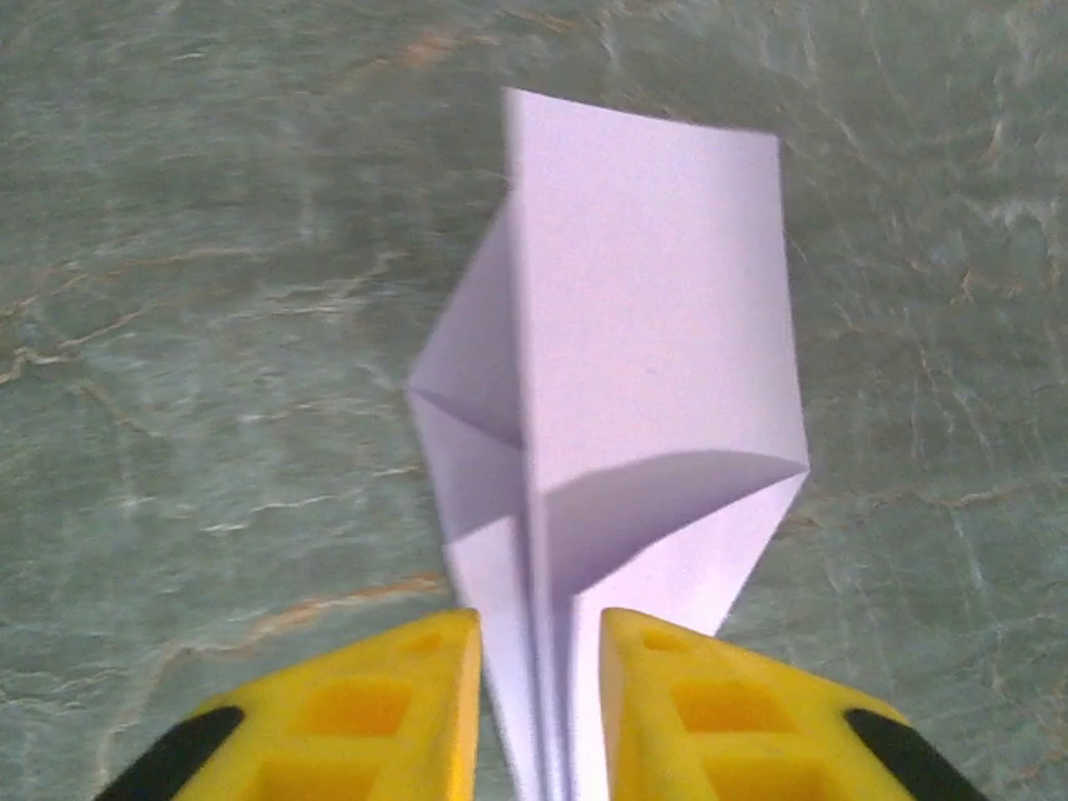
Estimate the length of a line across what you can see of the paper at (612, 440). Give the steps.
Actual size ≈ 11.3 cm
Edges: (427, 458), (802, 422)
Size in the image = √((802 - 427)² + (458 - 422)²) = 377 px
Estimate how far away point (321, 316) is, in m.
0.19
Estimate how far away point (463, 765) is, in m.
0.07
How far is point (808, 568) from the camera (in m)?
0.19
